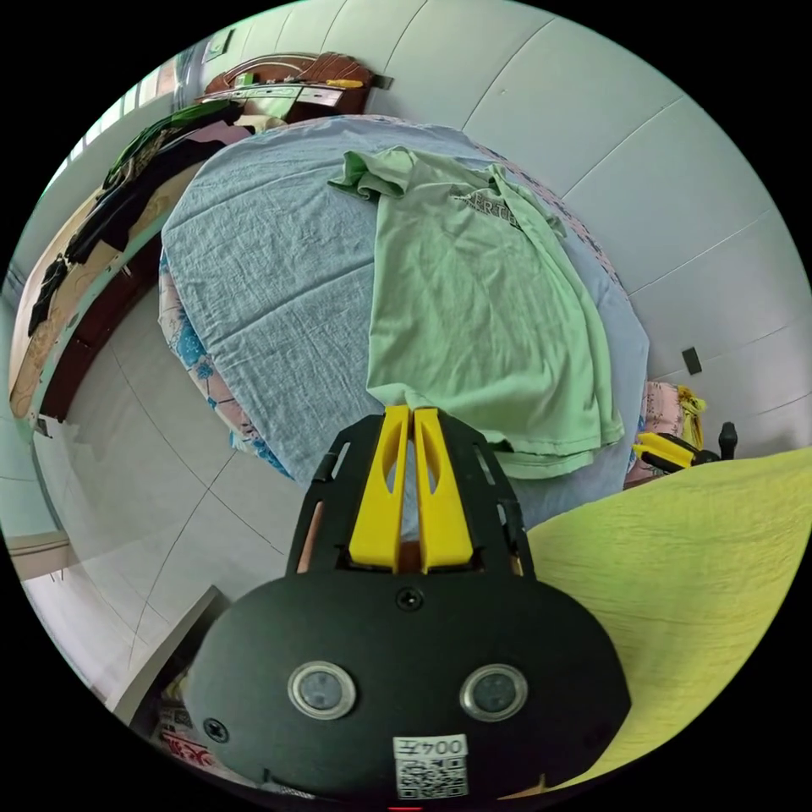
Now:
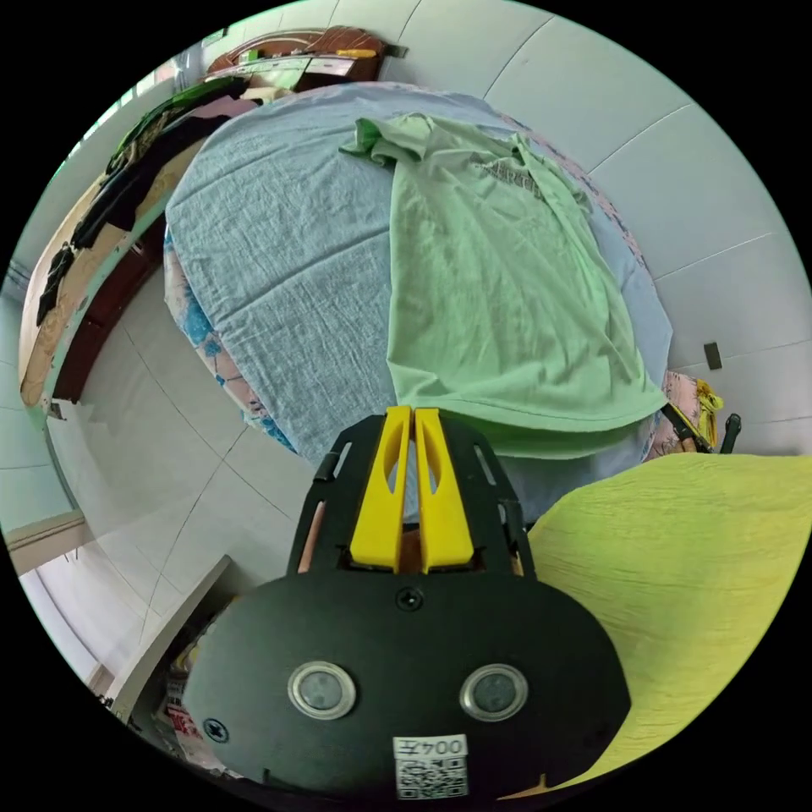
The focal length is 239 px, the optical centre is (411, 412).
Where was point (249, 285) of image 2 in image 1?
[243, 311]
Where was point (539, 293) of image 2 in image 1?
[516, 316]
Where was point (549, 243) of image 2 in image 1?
[524, 268]
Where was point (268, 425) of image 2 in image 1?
[260, 447]
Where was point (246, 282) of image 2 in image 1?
[239, 308]
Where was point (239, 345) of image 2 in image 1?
[232, 368]
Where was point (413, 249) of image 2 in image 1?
[397, 278]
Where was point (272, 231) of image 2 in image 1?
[265, 259]
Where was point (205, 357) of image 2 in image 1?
[197, 379]
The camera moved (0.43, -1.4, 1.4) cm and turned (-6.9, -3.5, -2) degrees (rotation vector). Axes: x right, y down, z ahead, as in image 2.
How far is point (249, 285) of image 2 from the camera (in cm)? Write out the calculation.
In image 1: (243, 311)
Lens distortion: too large to triangulate
Estimated depth ≈ 31.6 cm
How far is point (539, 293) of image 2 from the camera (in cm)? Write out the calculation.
In image 1: (516, 316)
Lens distortion: too large to triangulate
Estimated depth ≈ 46.6 cm
